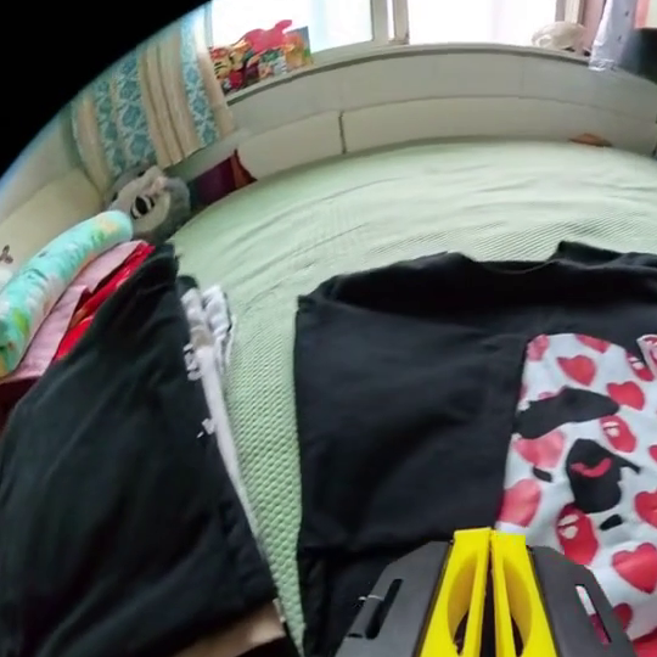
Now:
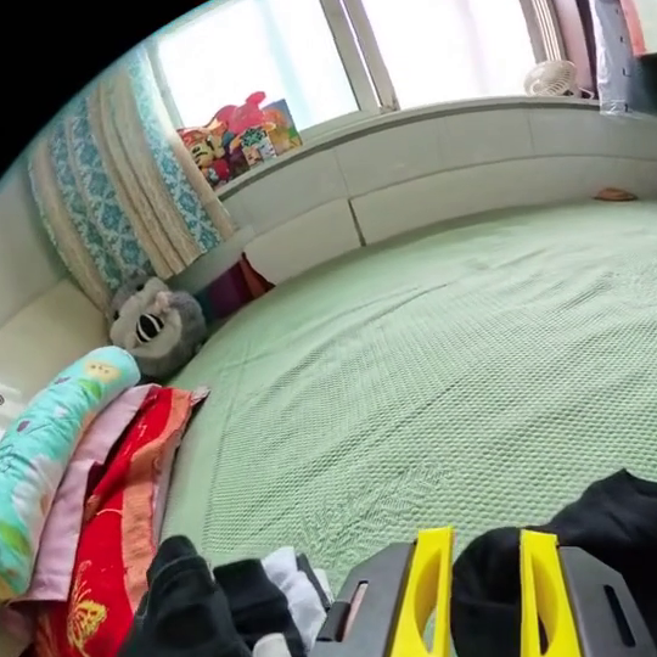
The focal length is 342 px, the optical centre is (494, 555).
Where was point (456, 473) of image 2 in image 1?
[340, 263]
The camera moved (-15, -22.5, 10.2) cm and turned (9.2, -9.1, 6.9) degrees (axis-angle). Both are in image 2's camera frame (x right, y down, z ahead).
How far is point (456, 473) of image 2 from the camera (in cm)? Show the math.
Match in image 1: (340, 263)
Lens distortion: too large to triangulate
Depth: about 31.2 cm
